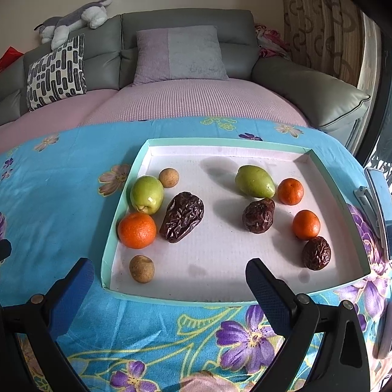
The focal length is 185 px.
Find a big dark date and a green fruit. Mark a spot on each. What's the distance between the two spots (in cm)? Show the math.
Big dark date: pixel (182, 216), depth ≈ 18.5 cm
Green fruit: pixel (146, 195), depth ≈ 19.8 cm
Offset in the image plane ≈ 4.4 cm
Depth offset = 19.8 − 18.5 = 1.3 cm
Total distance = √(offset in the image plane² + depth offset²) = √(4.4² + 1.3²) = 4.6 cm
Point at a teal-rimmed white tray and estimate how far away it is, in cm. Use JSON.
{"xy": [120, 208], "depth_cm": 20.1}
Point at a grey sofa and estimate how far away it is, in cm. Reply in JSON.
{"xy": [305, 87], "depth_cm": 40.8}
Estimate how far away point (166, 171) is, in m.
0.23
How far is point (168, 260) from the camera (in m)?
0.18
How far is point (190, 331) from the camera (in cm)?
13.6
